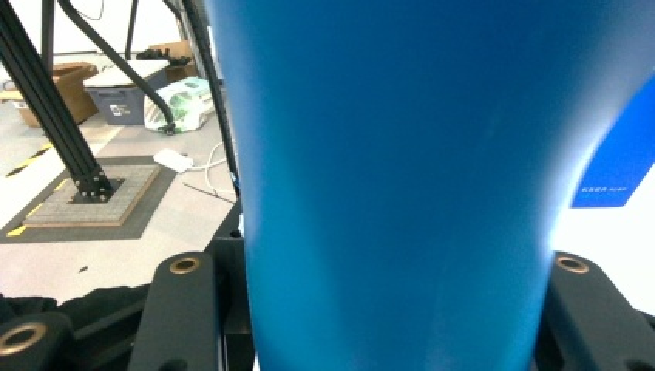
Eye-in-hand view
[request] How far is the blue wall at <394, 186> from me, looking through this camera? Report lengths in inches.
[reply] 1.7 inches
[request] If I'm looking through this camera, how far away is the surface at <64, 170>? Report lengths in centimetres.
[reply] 180.7 centimetres
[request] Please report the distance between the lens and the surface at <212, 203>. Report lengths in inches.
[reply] 59.3 inches
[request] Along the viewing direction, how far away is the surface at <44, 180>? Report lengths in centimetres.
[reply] 174.0 centimetres
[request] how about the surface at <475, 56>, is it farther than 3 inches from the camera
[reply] nope
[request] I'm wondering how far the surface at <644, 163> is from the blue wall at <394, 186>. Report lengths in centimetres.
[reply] 43.0 centimetres
